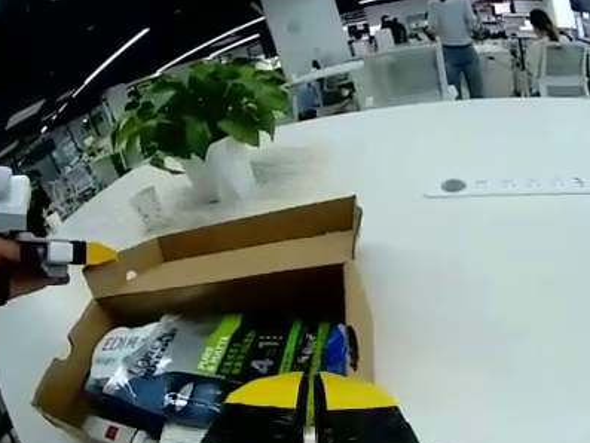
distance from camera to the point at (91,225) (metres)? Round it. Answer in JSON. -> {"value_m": 0.96}
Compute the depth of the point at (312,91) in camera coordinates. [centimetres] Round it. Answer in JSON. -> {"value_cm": 427}
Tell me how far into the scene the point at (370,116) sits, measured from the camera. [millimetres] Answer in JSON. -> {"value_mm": 923}
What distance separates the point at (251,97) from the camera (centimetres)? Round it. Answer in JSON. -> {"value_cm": 58}
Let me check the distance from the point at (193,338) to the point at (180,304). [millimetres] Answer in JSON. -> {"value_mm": 48}
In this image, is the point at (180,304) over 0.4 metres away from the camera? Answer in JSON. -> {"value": false}
